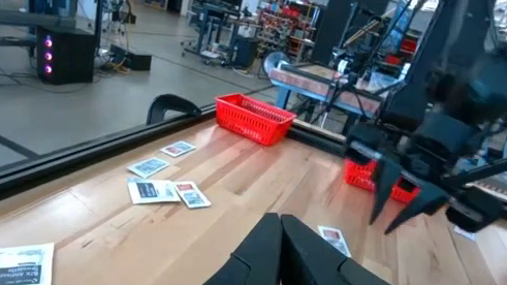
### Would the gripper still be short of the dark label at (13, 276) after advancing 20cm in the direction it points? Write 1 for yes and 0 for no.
0

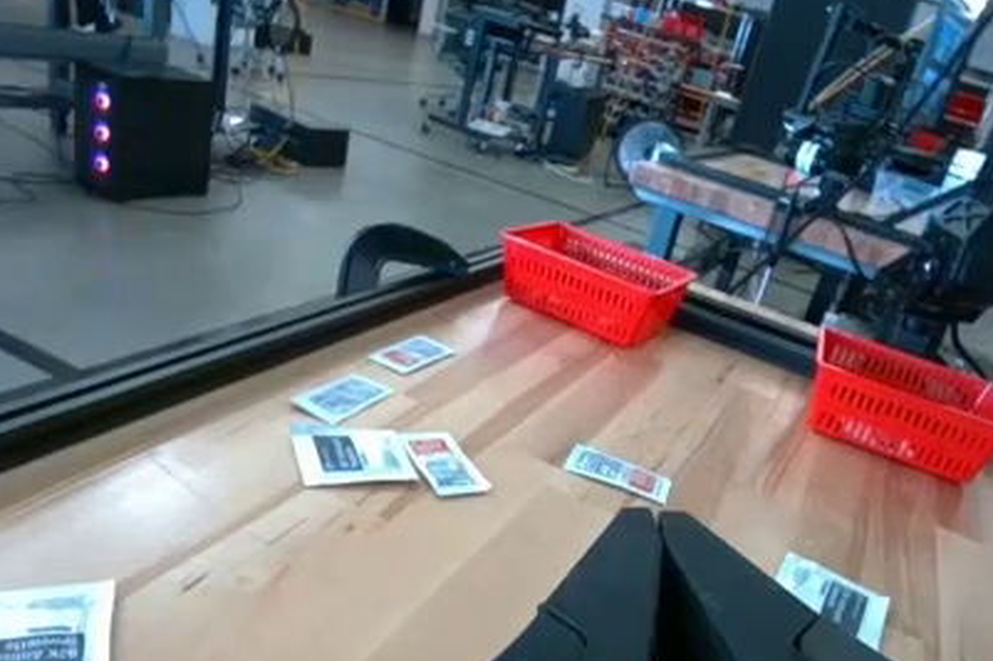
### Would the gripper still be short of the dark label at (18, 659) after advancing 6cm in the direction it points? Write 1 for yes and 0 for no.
1

